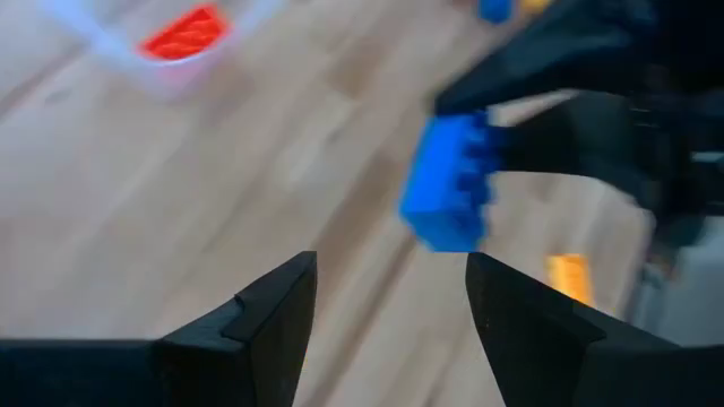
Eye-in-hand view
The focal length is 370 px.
camera to the point at [638, 354] longer than camera to the point at [306, 184]? Yes or no?

no

For this image, determine the depth of the point at [560, 57]. Reply in plain English.

It's roughly 13 cm from the lens.

Tell me how far into the scene the point at [70, 263] sits, measured from the camera. Reply in plain English.

Estimated at 24 cm.

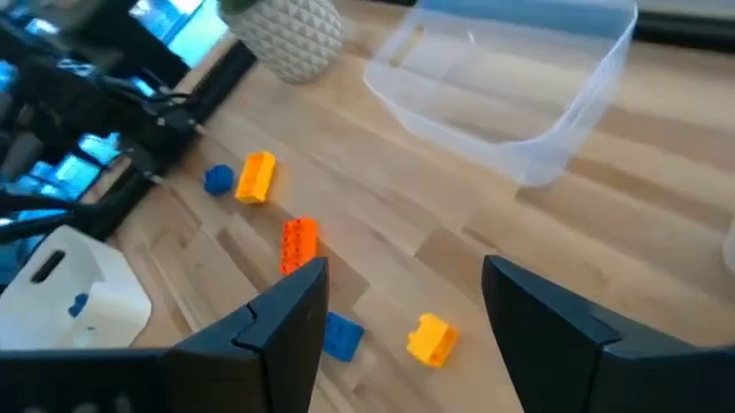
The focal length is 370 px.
camera to the point at [124, 148] longer than camera to the point at [508, 51]? Yes or no?

yes

For this image, determine the depth of the point at [670, 24]. Reply in plain English.

It's roughly 32 cm from the lens.

Tell me how far into the scene the point at [595, 57] sits, measured from the camera. Reply in plain English.

Estimated at 35 cm.

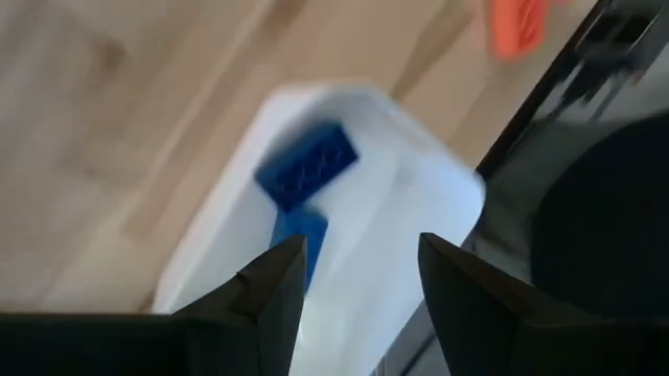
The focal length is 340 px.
camera to the point at [457, 221] longer than camera to the point at [133, 45]? Yes or no?

yes

For this image, determine the depth of the point at [278, 60]. Reply in plain English.

It's roughly 21 cm from the lens.

Tell me how far into the scene the point at [493, 300] sits, measured from the camera. Reply in plain English.

Estimated at 7 cm.

